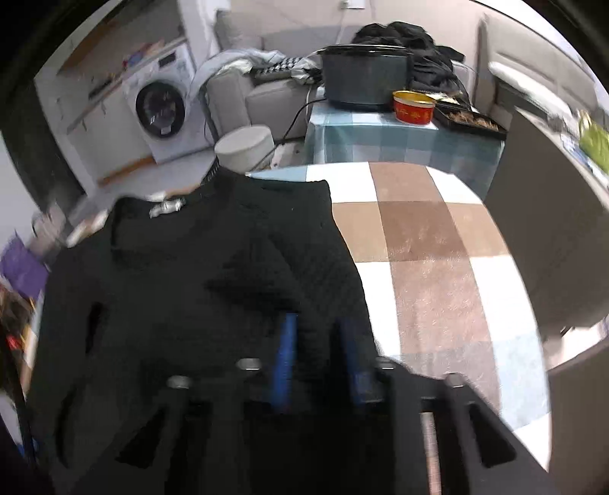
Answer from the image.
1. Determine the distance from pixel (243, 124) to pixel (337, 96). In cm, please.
81.6
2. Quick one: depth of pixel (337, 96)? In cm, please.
58.5
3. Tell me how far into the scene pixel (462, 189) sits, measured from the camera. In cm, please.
21.8
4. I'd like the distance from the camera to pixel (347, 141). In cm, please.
55.7
